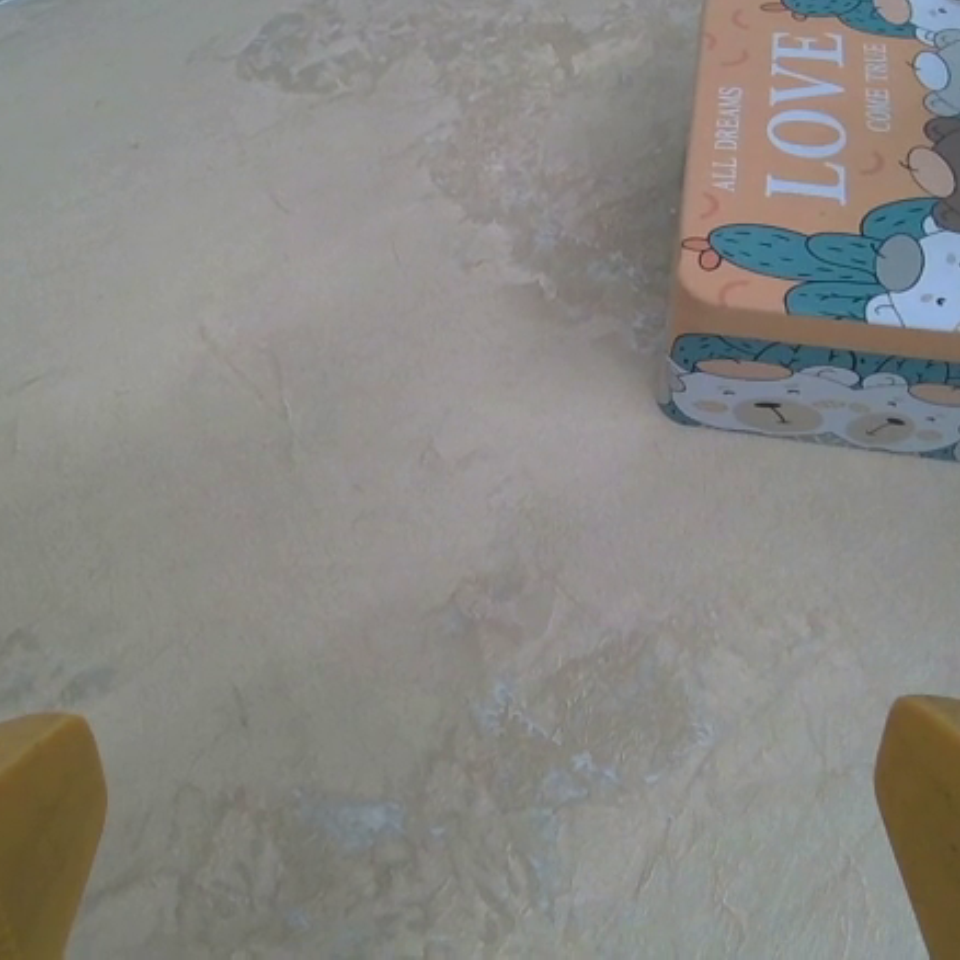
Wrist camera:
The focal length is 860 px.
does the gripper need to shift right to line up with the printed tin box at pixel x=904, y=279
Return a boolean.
true
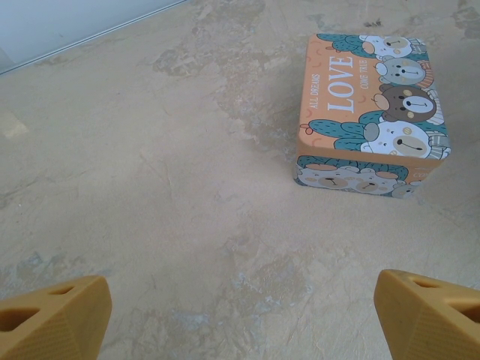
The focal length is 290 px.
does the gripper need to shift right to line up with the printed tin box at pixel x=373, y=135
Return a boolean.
true
